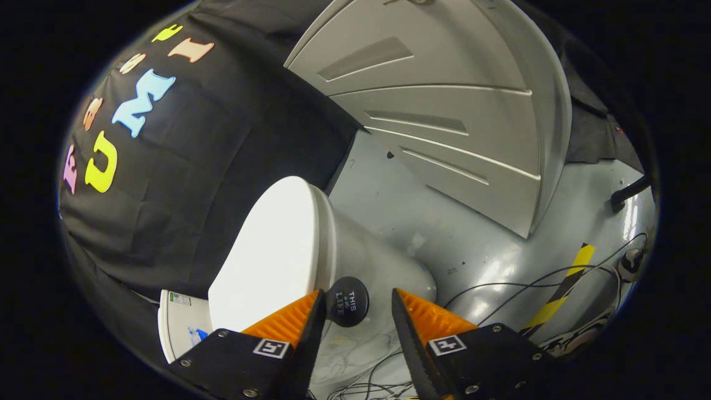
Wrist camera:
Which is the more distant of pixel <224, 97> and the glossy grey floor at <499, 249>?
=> pixel <224, 97>
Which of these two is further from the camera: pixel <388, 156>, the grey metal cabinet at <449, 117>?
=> pixel <388, 156>
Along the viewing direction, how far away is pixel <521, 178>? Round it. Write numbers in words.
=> sixteen centimetres
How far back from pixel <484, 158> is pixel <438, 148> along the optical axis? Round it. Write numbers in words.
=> seven centimetres
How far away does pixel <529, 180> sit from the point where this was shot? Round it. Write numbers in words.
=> fifteen centimetres
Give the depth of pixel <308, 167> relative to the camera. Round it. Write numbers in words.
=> one hundred one centimetres
